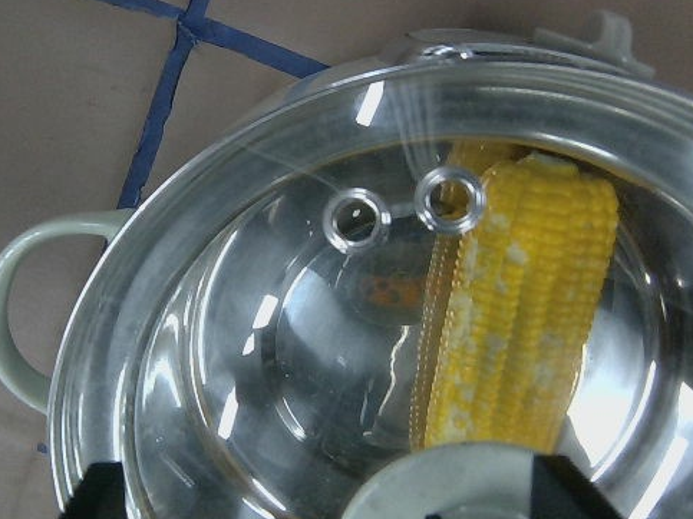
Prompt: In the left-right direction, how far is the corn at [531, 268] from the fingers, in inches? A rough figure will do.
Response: right by 3 inches

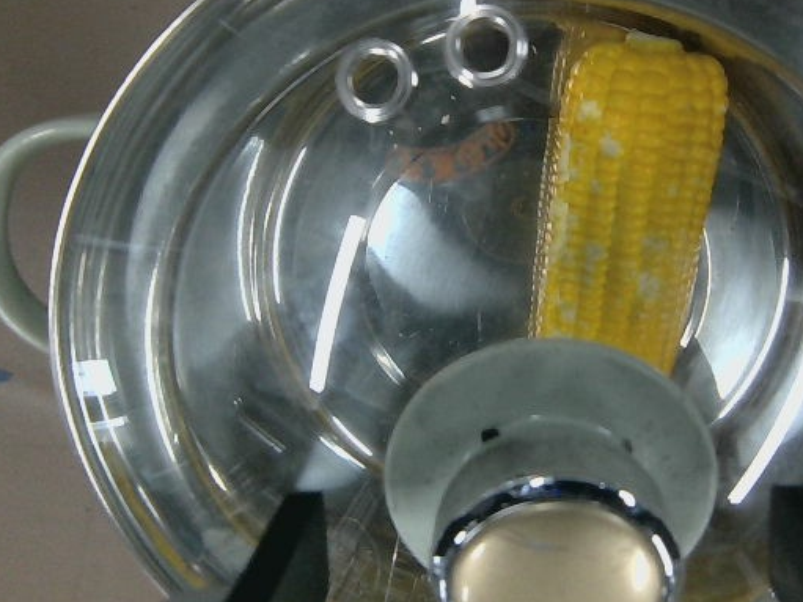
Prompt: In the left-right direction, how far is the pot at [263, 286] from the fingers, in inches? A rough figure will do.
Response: left by 4 inches

